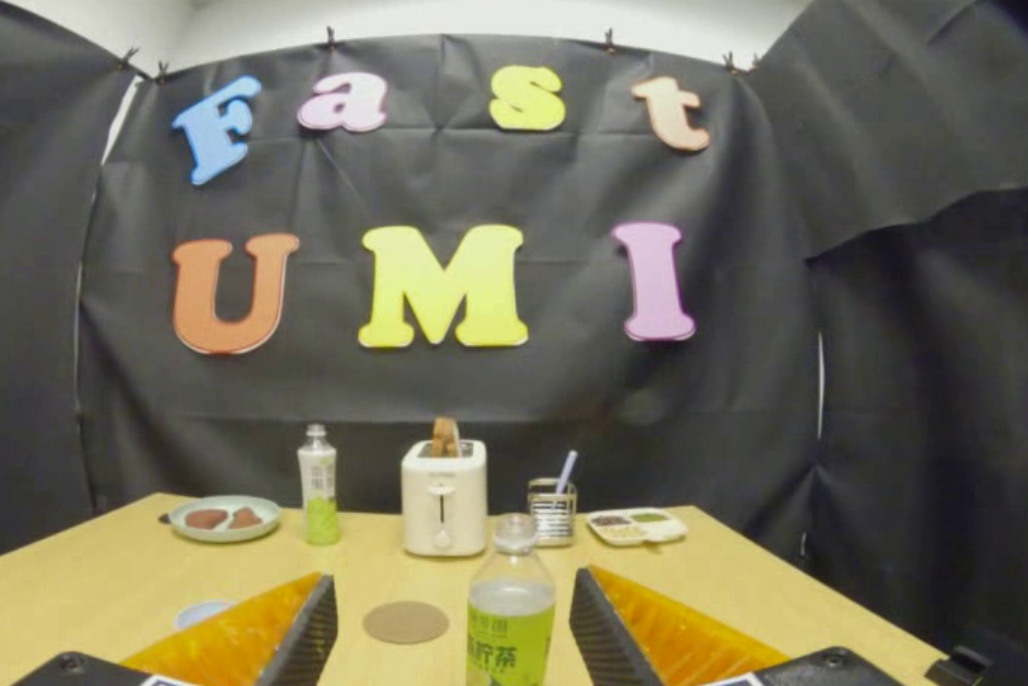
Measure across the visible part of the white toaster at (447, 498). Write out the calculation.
Real size ~ 11.7 cm
Edges: (403, 498), (486, 498)
Size in pixels = 486 - 403 = 83 px
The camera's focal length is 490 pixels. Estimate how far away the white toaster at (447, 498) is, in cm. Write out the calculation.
Distance = focal length * real size / size in pixels = 490 * 11.7 / 83 = 69.1 cm
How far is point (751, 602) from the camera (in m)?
0.42
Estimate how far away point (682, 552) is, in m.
0.61
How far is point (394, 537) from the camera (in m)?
0.77
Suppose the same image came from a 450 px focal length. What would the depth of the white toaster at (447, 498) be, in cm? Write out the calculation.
Distance = focal length * real size / size in pixels = 450 * 11.7 / 83 = 63.4 cm
